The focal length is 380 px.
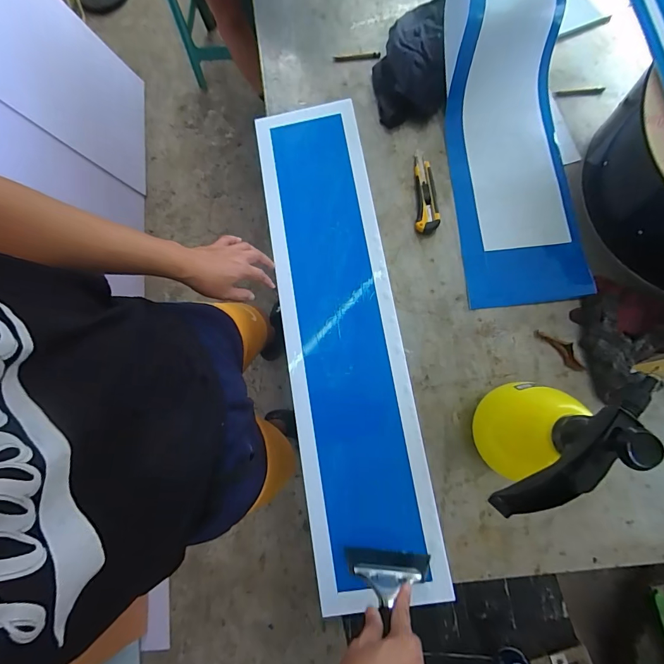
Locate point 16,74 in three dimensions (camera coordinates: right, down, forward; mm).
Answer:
(-1167, -954, 1395)

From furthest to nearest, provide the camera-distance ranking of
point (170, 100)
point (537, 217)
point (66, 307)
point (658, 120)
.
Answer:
point (170, 100)
point (537, 217)
point (658, 120)
point (66, 307)

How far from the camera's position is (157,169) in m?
1.614

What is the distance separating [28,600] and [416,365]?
0.540 metres

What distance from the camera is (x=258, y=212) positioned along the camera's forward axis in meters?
1.573

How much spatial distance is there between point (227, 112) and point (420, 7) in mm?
1125

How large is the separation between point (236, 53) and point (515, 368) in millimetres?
1513

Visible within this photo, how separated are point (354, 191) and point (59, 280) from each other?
536mm

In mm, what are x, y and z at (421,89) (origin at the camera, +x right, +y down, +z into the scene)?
(172, -465, 722)

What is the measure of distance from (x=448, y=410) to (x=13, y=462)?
1.808 ft

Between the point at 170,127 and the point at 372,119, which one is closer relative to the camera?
the point at 372,119

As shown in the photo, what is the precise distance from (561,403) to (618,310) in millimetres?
276

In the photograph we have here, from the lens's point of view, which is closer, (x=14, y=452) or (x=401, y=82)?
(x=14, y=452)

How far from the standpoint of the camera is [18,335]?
0.235 m

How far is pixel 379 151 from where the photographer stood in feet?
2.426

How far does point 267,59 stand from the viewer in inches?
31.53

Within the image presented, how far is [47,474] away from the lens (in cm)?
22.3

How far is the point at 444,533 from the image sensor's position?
1.905 ft

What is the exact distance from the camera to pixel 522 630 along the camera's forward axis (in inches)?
26.82

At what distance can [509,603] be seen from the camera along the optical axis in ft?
2.292

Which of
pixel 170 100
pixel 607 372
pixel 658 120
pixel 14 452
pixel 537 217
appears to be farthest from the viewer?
pixel 170 100

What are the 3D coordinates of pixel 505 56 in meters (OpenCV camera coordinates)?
(0.315, -0.499, 0.683)

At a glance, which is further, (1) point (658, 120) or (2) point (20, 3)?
(2) point (20, 3)
